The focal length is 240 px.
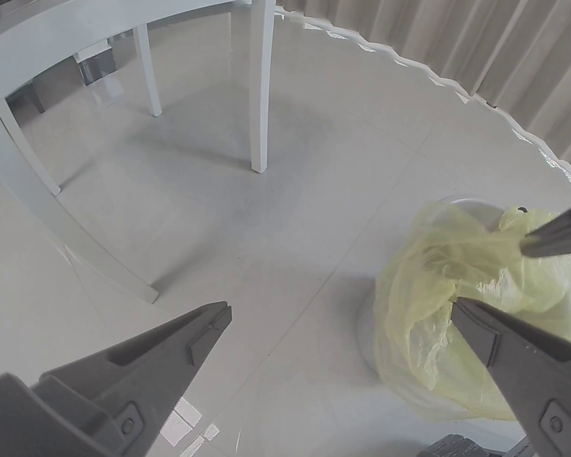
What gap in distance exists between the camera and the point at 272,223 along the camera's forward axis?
0.482 m

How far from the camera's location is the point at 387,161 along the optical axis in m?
0.592

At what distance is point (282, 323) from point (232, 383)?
121 mm

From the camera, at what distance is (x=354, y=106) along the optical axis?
71.5 centimetres

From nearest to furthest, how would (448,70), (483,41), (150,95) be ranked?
(150,95) < (483,41) < (448,70)

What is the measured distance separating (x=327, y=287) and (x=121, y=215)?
0.427 meters

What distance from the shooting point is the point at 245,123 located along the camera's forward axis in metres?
0.626

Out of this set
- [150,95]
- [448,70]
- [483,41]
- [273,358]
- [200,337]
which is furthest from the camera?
[448,70]

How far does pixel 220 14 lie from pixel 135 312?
1636mm

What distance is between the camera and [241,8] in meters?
1.275

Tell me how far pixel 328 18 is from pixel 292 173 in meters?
1.278

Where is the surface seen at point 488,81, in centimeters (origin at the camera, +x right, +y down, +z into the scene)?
(99.2, -70.4, 79.0)

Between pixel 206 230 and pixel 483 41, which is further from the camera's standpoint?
pixel 483 41

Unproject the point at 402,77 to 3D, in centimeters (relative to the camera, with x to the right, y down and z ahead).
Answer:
(52.8, -69.7, 89.9)

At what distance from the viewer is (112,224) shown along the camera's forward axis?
0.453 m

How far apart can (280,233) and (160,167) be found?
0.318 meters

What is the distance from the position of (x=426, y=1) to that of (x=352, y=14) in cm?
45.3

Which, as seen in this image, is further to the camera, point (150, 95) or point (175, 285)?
point (150, 95)

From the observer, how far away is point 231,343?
1.221ft

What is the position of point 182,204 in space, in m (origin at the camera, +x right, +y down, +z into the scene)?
(-0.209, -0.044, 0.488)

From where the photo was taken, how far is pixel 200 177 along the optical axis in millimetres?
525

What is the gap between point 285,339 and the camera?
1.246 feet
